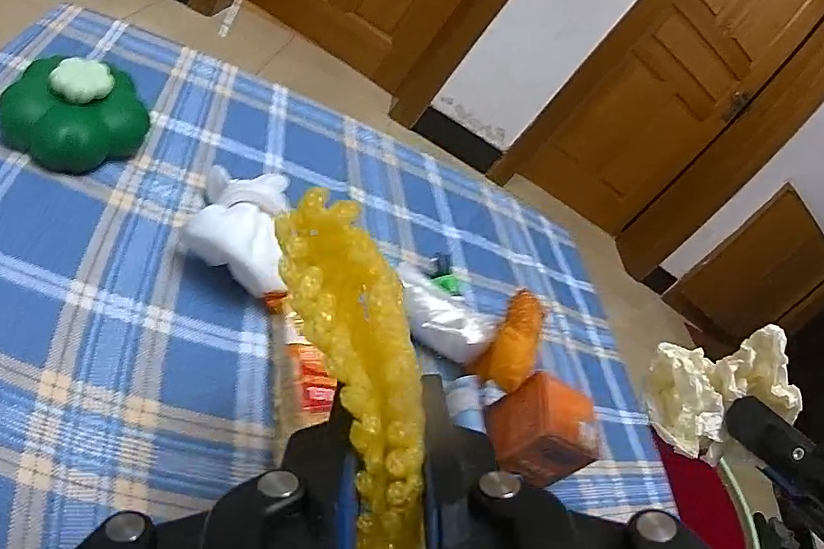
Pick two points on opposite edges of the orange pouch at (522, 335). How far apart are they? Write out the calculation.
Physical size ≈ 5.2 cm
Edge pixels: (493, 383), (542, 304)
Apparent size = sqrt((542 - 493)^2 + (383 - 304)^2) = 93 px
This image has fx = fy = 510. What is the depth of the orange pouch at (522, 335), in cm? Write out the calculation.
Distance = focal length * physical size / apparent size = 510 * 5.2 / 93 = 28.5 cm
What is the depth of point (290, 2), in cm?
186.5
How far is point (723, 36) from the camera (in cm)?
170.8
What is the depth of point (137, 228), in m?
0.239
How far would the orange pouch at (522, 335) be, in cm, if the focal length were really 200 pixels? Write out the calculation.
Distance = focal length * physical size / apparent size = 200 * 5.2 / 93 = 11.2 cm
